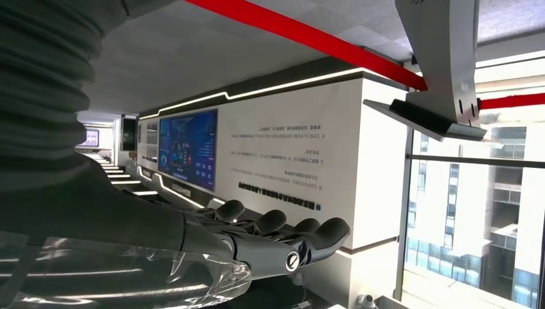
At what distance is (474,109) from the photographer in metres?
0.99

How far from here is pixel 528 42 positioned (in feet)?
8.15

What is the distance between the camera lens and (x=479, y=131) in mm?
962

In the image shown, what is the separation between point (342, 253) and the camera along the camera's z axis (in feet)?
9.66

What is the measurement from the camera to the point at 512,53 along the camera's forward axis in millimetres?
2567

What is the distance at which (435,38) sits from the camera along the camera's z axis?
0.94 meters

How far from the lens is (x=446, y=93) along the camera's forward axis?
912 millimetres

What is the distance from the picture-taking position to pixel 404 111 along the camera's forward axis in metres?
0.92

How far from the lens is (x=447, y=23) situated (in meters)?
0.91
